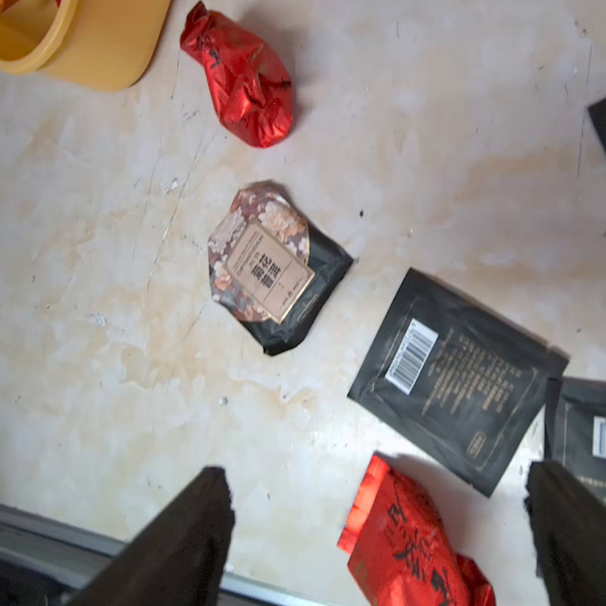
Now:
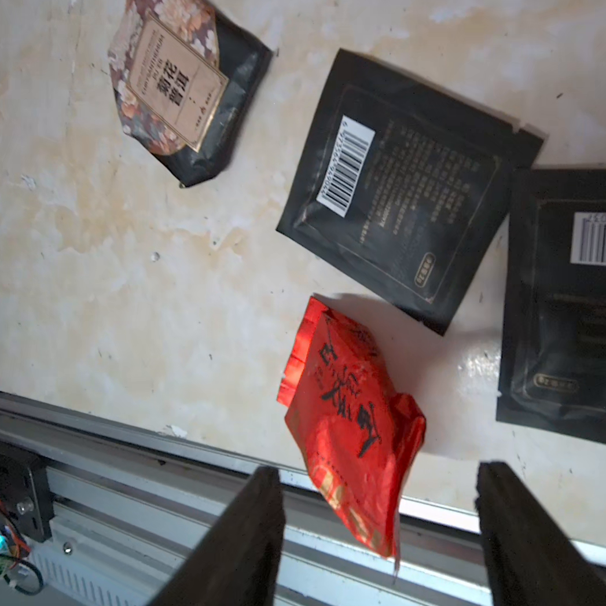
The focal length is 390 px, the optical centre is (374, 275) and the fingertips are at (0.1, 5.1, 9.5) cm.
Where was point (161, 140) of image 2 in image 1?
[247, 310]
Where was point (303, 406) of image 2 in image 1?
[370, 557]
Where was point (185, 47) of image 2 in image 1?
[280, 246]
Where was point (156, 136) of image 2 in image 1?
[243, 307]
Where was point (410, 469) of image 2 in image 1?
out of view
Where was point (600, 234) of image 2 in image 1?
out of view
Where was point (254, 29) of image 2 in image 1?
[339, 239]
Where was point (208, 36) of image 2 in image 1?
[301, 241]
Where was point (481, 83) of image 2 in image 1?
[521, 311]
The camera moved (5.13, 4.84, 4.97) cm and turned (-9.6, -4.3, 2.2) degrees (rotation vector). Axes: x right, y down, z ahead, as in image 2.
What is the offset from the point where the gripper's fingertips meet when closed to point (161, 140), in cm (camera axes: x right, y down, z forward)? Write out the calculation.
Same point in image 1: (247, 310)
Lens distortion: small
With the camera's turn undone = (247, 310) rotated by (9.6, 4.3, -2.2) degrees = (279, 249)
Shift in x = 279 − 161 = 118 px
Pixels from centre = 279 − 374 = -95 px
Depth = (focal length × move right − pixels from centre × move ahead) / shift = (390 × 5.13 − (-95) × 4.97) / 118 = (2000.7 − (-472.15)) / 118 = 2472.85 / 118 = 21.0 cm
Right of the camera ≈ -11.6 cm
Down from the camera ≈ -6.7 cm
Offset = (right, down, depth) − fingertips = (-11.6, -6.7, 21.0) − (0.1, 5.1, 9.5) = (-11.7, -11.8, 11.5) cm
Is that point where the fingertips would close? no
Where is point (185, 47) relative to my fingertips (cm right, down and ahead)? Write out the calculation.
Same point in image 1: (280, 246)
Lens distortion: small, but non-square pixels can throw off triangulation
Depth by eye ≈ 19.1 cm
Right of the camera ≈ -9.3 cm
Down from the camera ≈ -10.5 cm
Offset = (right, down, depth) − fingertips = (-9.3, -10.5, 19.1) − (0.1, 5.1, 9.5) = (-9.4, -15.6, 9.6) cm
Is that point where the fingertips would close? no
